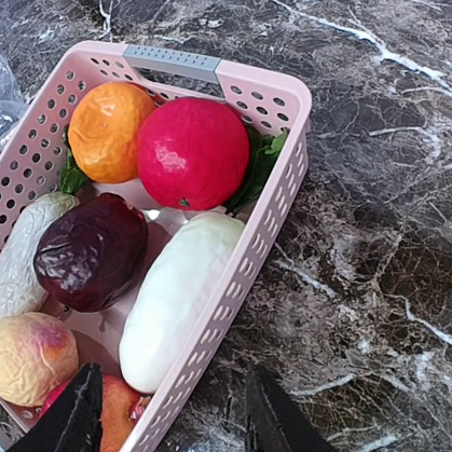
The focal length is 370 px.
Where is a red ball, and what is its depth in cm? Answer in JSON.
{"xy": [193, 154], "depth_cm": 21.6}
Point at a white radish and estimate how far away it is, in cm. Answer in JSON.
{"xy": [180, 279], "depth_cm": 20.9}
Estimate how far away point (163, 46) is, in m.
0.363
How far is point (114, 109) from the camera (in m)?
0.273
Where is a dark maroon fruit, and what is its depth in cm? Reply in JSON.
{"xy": [90, 252], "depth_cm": 23.4}
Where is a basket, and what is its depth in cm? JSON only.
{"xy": [272, 100], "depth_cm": 20.9}
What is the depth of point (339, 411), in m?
0.190
